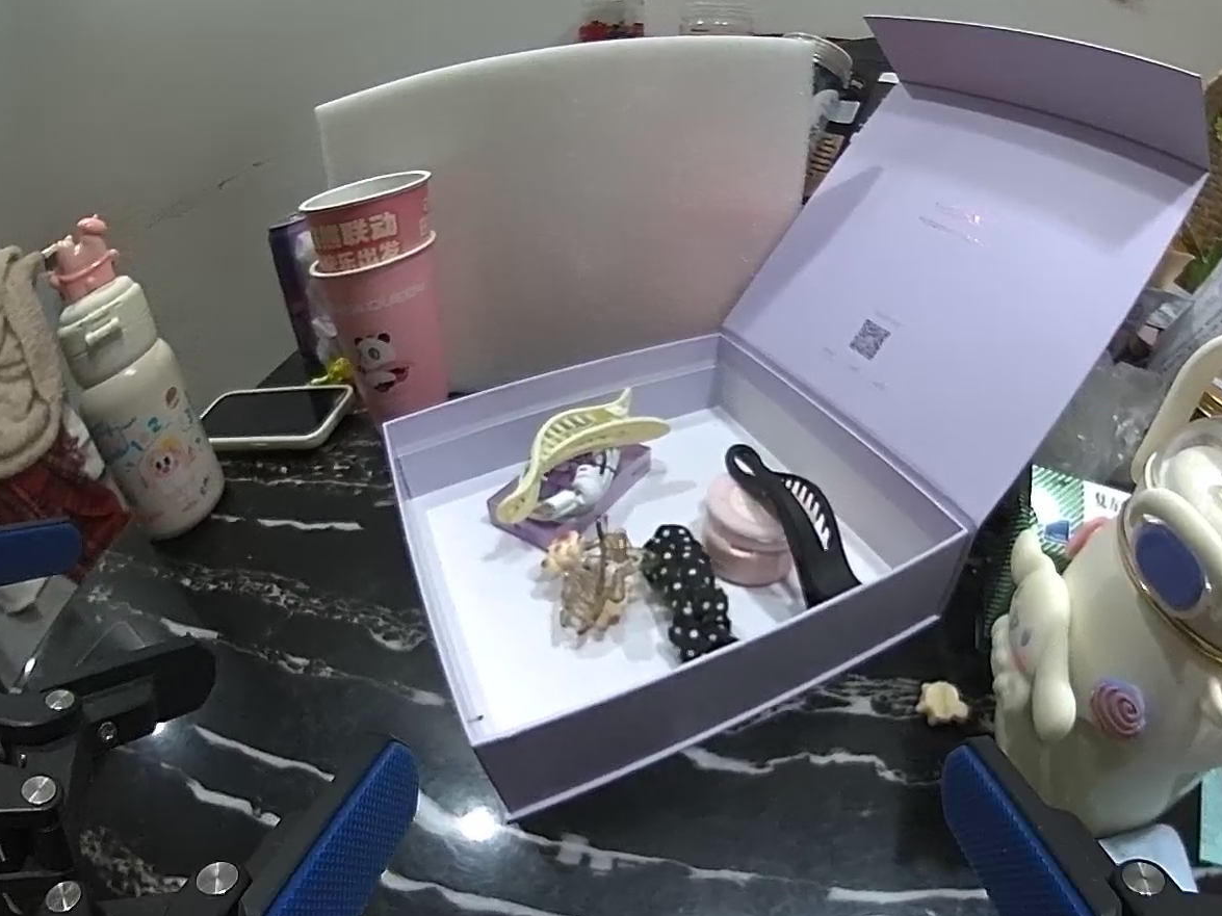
To swap the places of the white cartoon bottle located at (1184,609) and the amber clip, which way in the image must the white cartoon bottle located at (1184,609) move, right or left? left
Would a right-to-left scan of this photo reach the white cartoon bottle located at (1184,609) before the amber clip? yes
Someone sharing the camera's viewpoint is told to glance toward the phone. With 12 o'clock straight ahead, should they glance nearer 3 o'clock or 9 o'clock? 9 o'clock
Would the phone sit on the right once the photo is rotated through 180 degrees? yes
